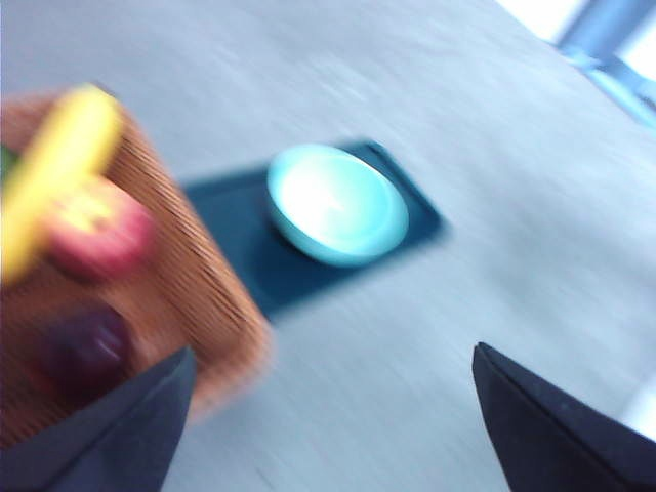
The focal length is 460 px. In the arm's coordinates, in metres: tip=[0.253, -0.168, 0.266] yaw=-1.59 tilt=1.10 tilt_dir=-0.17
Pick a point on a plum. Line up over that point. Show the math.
Plum: at (87, 350)
Going straight down, the gripper lands: below the image
Offset right in the image ≈ -0.104 m
Offset up in the image ≈ 0.077 m
Image right, in the arm's axes = (cos(yaw), sin(yaw)) = (cos(-1.59), sin(-1.59)) = (-0.019, -1.000)
Image up, in the arm's axes = (-sin(yaw), cos(yaw)) = (1.000, -0.019)
Move = offset right × image right + offset up × image up = -0.104 × (-0.019, -1.000) + 0.077 × (1.000, -0.019) = (0.079, 0.103) m
Goal = tip + move = (0.253, -0.168) + (0.079, 0.103) = (0.332, -0.065) m
Length of the move = √(0.079² + 0.103²) = 0.130 m
Already lined up (within 0.02 m)? 0.130 ≥ 0.02, so no
